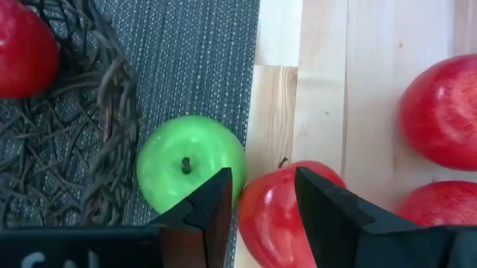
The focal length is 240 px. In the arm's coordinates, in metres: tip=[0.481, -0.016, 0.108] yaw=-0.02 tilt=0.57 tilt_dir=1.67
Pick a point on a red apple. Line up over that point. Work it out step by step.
Red apple: at (270, 225)
Where the gripper would land: (262, 182)
Error right in the image ≈ 0.005 m
Error up in the image ≈ -0.028 m
Image right, in the arm's axes = (cos(yaw), sin(yaw)) = (cos(-0.02), sin(-0.02)) = (1.000, -0.020)
Image up, in the arm's axes = (-sin(yaw), cos(yaw)) = (0.020, 1.000)
Move = error right × image right + error up × image up = 0.005 × (1.000, -0.020) + (-0.028) × (0.020, 1.000) = (0.004, -0.028) m
Target = tip + move = (0.481, -0.016) + (0.004, -0.028) = (0.485, -0.044) m
Distance to move = √(0.004² + (-0.028)²) = 0.028 m
Lined up to begin with (within 0.02 m)? 0.028 ≥ 0.02, so no
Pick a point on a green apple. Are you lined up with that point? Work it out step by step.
Green apple: at (192, 147)
Where the gripper would land: (262, 182)
Error right in the image ≈ -0.046 m
Error up in the image ≈ 0.022 m
Image right, in the arm's axes = (cos(yaw), sin(yaw)) = (cos(-0.02), sin(-0.02)) = (1.000, -0.020)
Image up, in the arm's axes = (-sin(yaw), cos(yaw)) = (0.020, 1.000)
Move = error right × image right + error up × image up = -0.046 × (1.000, -0.020) + 0.022 × (0.020, 1.000) = (-0.046, 0.023) m
Target = tip + move = (0.481, -0.016) + (-0.046, 0.023) = (0.435, 0.007) m
Distance to move = √((-0.046)² + 0.023²) = 0.051 m
Lined up (within 0.02 m)? 0.051 ≥ 0.02, so no
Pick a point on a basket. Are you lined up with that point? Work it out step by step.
Basket: at (68, 129)
Where the gripper would land: (262, 182)
Error right in the image ≈ -0.190 m
Error up in the image ≈ 0.054 m
Image right, in the arm's axes = (cos(yaw), sin(yaw)) = (cos(-0.02), sin(-0.02)) = (1.000, -0.020)
Image up, in the arm's axes = (-sin(yaw), cos(yaw)) = (0.020, 1.000)
Move = error right × image right + error up × image up = -0.190 × (1.000, -0.020) + 0.054 × (0.020, 1.000) = (-0.189, 0.058) m
Target = tip + move = (0.481, -0.016) + (-0.189, 0.058) = (0.292, 0.042) m
Distance to move = √((-0.189)² + 0.058²) = 0.198 m
Lined up (within 0.02 m)? 0.198 ≥ 0.02, so no
